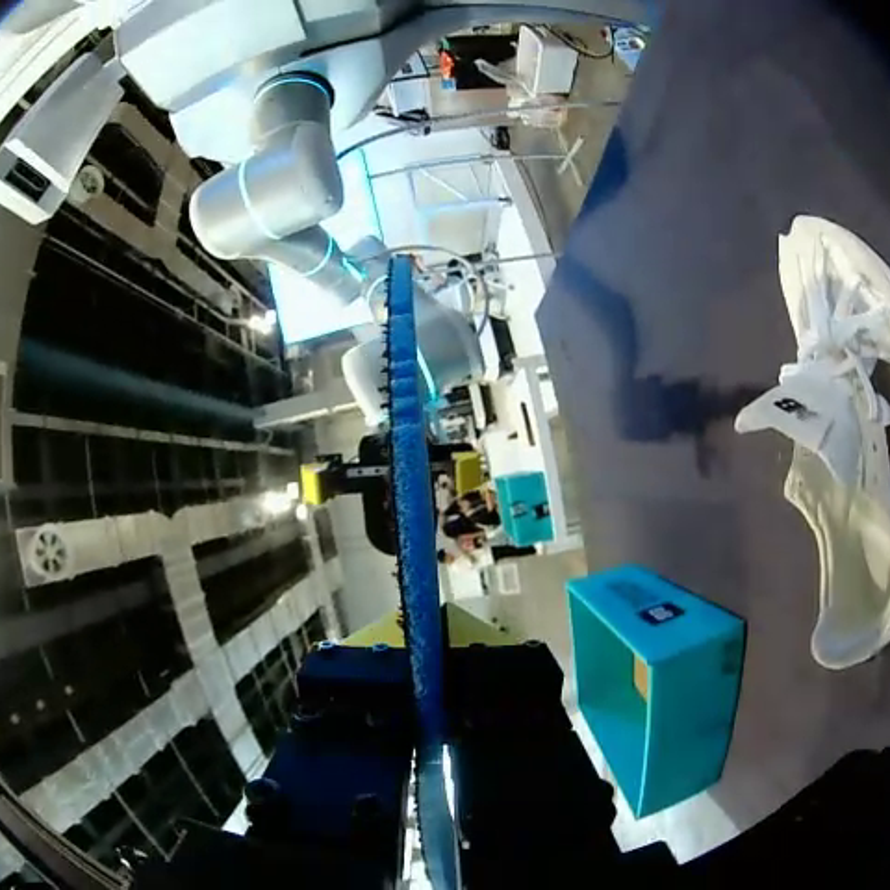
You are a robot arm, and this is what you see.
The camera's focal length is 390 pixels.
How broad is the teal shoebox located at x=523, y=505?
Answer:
0.19m.
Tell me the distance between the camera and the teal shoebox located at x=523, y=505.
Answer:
1.54m.
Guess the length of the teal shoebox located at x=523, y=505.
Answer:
0.29m.
